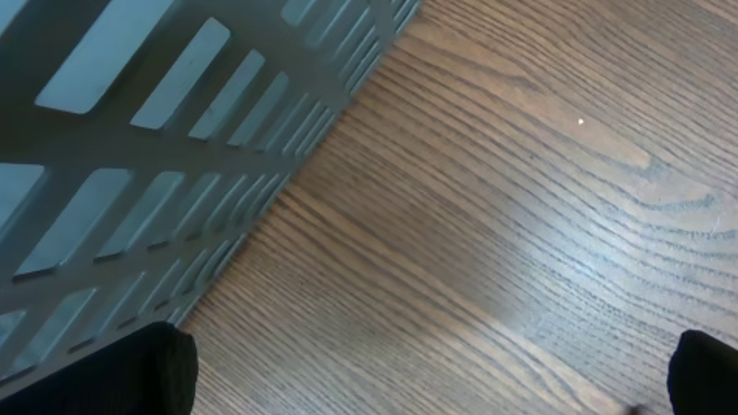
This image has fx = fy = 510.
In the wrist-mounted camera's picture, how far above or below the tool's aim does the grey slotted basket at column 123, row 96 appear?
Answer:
1.6 in up
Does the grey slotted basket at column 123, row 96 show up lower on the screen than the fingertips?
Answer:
no
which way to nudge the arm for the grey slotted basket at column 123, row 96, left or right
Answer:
left
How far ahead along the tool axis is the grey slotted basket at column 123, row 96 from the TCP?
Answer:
1.1 in
